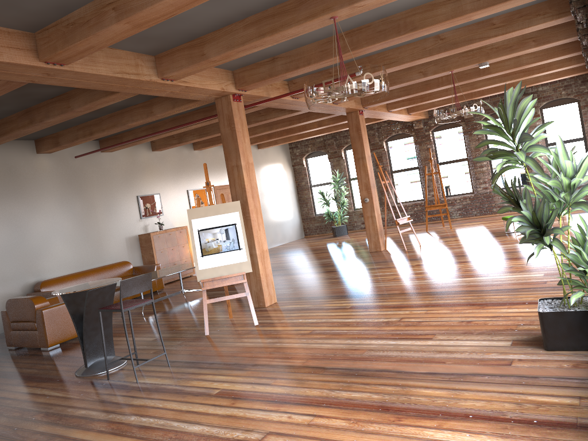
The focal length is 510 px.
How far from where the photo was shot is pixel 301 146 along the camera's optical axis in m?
17.3

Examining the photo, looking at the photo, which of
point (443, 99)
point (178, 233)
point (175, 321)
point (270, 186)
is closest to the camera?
point (175, 321)

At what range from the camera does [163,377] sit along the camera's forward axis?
4878 millimetres

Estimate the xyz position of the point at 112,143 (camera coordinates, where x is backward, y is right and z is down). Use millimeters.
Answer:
(-10810, -3850, -1130)

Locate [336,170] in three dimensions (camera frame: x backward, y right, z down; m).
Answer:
(-16.79, 1.39, -0.88)

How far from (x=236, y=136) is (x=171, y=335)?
9.30 ft

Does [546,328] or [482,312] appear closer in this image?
[546,328]

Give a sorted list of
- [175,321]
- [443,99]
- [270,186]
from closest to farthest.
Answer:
1. [175,321]
2. [443,99]
3. [270,186]

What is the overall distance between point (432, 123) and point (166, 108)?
30.6 ft

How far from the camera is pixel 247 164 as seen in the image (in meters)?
7.36

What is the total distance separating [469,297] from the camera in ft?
19.5

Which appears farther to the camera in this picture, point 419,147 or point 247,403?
point 419,147

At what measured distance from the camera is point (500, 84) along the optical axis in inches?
429

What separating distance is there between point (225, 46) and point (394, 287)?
4.00 meters

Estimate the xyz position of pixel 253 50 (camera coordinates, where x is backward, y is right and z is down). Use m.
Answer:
(-5.48, -0.44, -1.57)

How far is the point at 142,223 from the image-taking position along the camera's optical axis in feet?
38.5

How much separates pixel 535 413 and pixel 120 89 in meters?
5.22

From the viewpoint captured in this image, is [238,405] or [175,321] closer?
[238,405]

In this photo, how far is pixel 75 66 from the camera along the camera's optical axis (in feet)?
16.5

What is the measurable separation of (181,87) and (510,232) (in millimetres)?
7466

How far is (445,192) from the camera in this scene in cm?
1514

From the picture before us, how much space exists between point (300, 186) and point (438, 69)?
9430mm

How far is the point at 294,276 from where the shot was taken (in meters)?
9.59
